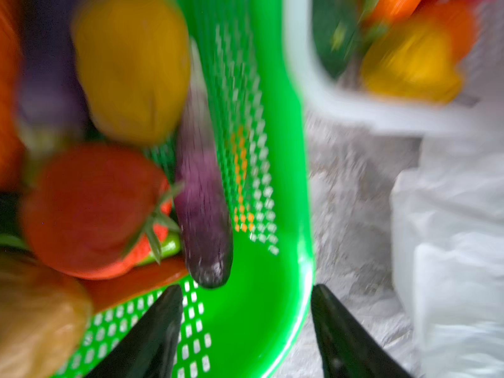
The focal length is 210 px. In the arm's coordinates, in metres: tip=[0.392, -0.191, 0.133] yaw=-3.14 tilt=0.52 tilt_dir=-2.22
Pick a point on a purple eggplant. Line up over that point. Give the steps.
Purple eggplant: pixel (203, 213)
Where the gripper would land: (217, 246)
Error right in the image ≈ -0.009 m
Error up in the image ≈ 0.023 m
Image right, in the arm's axes = (cos(yaw), sin(yaw)) = (cos(-3.14), sin(-3.14)) = (-1.000, -0.002)
Image up, in the arm's axes = (-sin(yaw), cos(yaw)) = (0.002, -1.000)
Move = error right · image right + error up · image up = -0.009 · (-1.000, -0.002) + 0.023 · (0.002, -1.000) = (0.009, -0.023) m
Goal = tip + move = (0.392, -0.191) + (0.009, -0.023) = (0.401, -0.214) m
Distance to move = √(0.009² + (-0.023)²) = 0.025 m
Lined up before the move (within 0.02 m)? 0.025 ≥ 0.02, so no
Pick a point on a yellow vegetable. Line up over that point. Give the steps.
Yellow vegetable: pixel (131, 65)
Where the gripper would land: (217, 246)
Error right in the image ≈ -0.049 m
Error up in the image ≈ 0.104 m
Image right, in the arm's axes = (cos(yaw), sin(yaw)) = (cos(-3.14), sin(-3.14)) = (-1.000, -0.002)
Image up, in the arm's axes = (-sin(yaw), cos(yaw)) = (0.002, -1.000)
Move = error right · image right + error up · image up = -0.049 · (-1.000, -0.002) + 0.104 · (0.002, -1.000) = (0.049, -0.104) m
Goal = tip + move = (0.392, -0.191) + (0.049, -0.104) = (0.441, -0.295) m
Distance to move = √(0.049² + (-0.104)²) = 0.115 m
Lined up before the move (within 0.02 m)? 0.115 ≥ 0.02, so no
